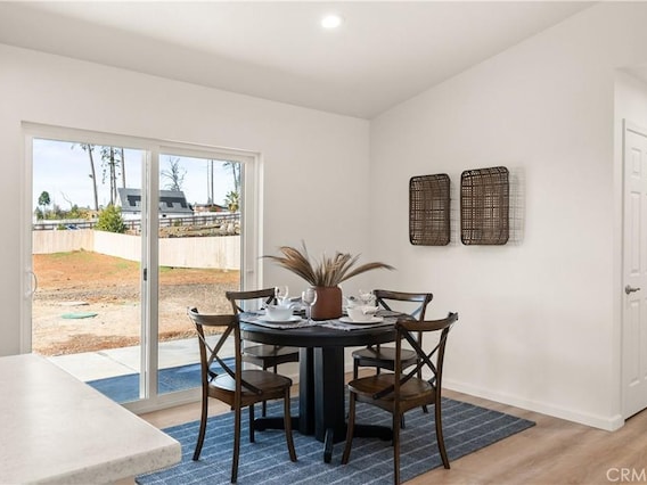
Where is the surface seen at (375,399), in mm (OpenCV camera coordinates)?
(281, 847, 2950)

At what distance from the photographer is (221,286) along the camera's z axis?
177 inches

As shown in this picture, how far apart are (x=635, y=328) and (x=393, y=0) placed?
9.31 ft

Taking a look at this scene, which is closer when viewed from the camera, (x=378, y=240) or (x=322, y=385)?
(x=322, y=385)

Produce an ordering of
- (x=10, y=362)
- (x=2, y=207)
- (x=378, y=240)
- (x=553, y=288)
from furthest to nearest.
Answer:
(x=378, y=240) > (x=553, y=288) > (x=2, y=207) > (x=10, y=362)

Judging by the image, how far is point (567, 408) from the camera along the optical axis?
3.85 metres

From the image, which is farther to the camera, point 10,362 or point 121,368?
point 121,368

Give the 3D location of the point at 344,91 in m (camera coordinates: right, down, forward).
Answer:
(0.18, -1.30, 4.70)

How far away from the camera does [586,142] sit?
12.4ft

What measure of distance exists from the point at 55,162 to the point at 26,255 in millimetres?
638

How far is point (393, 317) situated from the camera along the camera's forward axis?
3517 mm

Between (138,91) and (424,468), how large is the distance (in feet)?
10.2

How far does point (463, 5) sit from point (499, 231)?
1.68 metres

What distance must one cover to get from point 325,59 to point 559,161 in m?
1.87

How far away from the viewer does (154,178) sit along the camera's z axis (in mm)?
4051

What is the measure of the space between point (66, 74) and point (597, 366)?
13.2ft

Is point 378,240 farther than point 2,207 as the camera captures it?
Yes

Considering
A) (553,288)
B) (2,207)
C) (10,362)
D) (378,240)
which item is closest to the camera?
(10,362)

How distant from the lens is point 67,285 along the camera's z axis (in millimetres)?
3685

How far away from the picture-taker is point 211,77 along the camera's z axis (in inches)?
162

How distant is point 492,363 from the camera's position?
4.35 m

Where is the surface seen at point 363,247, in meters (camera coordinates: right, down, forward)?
(0.40, 0.05, 5.37)

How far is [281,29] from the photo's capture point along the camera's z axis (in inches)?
141
